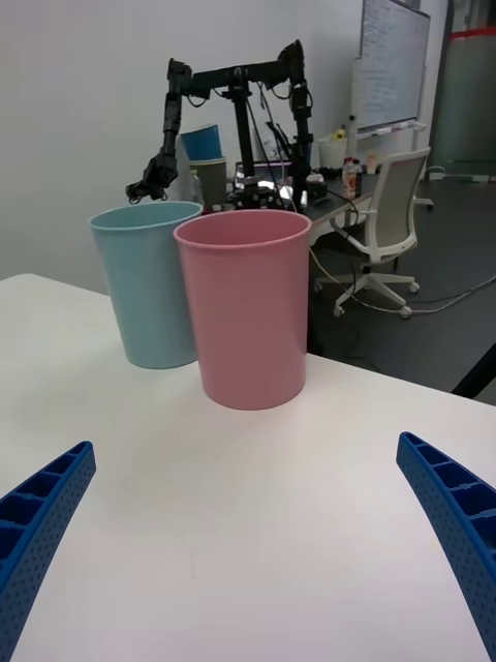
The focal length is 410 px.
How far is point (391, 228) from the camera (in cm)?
241.9
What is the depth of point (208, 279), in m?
0.448
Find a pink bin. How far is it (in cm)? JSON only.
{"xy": [249, 321], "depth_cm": 46.3}
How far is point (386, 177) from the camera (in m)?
2.122
